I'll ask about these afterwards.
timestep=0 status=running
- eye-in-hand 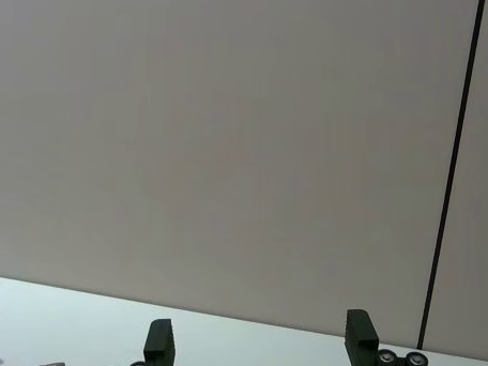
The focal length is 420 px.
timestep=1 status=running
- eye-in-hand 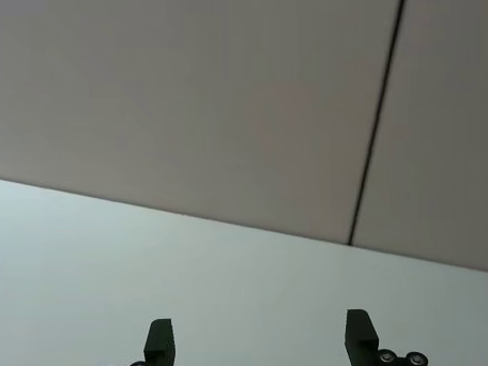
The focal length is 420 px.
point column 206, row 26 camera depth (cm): 32.7
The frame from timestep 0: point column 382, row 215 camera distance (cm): 36.5
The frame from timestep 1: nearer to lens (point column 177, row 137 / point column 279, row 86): point column 279, row 86
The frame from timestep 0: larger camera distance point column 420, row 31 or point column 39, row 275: point column 39, row 275
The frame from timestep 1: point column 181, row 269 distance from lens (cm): 38.9
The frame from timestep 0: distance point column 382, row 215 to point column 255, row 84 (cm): 15.9
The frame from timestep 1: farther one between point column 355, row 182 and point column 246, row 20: point column 355, row 182
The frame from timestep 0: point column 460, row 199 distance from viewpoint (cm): 34.2
